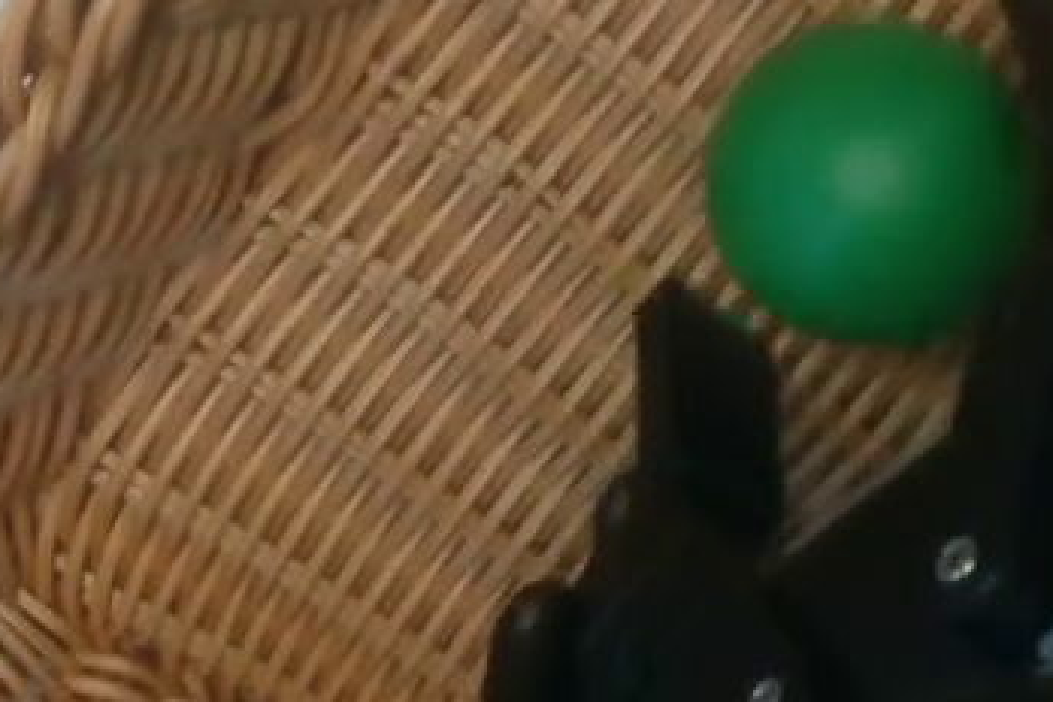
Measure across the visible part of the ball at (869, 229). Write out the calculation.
True size ≈ 4.2 cm
Edge pixels: (869, 22), (869, 343)
Size in the image = 343 - 22 = 321 px
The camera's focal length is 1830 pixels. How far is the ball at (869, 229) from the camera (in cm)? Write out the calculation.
Distance from the camera = focal length * true size / size in the image = 1830 * 4.2 / 321 = 23.9 cm
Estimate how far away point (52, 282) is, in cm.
24.6
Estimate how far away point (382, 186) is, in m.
0.27
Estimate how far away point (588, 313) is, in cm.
28.2
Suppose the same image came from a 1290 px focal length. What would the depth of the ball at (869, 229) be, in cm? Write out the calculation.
Distance from the camera = focal length * true size / size in the image = 1290 * 4.2 / 321 = 16.9 cm
